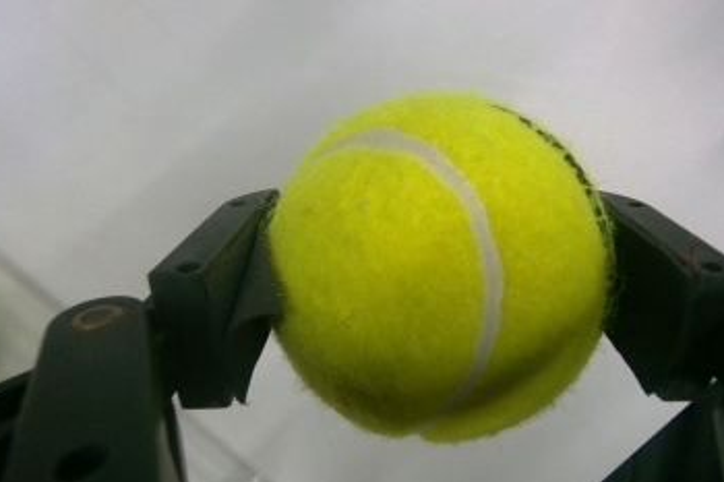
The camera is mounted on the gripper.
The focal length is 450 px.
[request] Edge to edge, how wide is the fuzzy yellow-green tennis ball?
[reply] 61 mm.
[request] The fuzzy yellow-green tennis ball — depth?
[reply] 70 mm.
